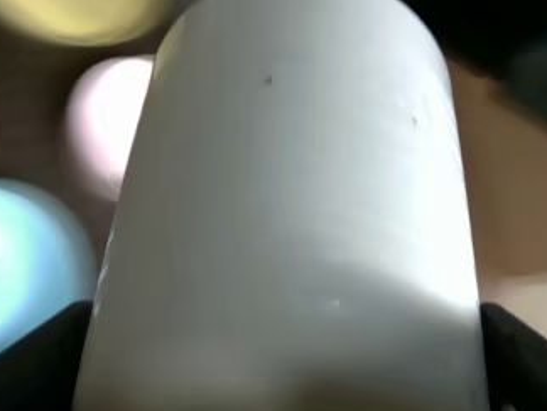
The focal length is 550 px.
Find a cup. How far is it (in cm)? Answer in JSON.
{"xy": [289, 175], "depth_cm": 7.7}
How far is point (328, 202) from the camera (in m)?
0.075
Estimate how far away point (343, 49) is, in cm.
9.3
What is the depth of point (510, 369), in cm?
7.3
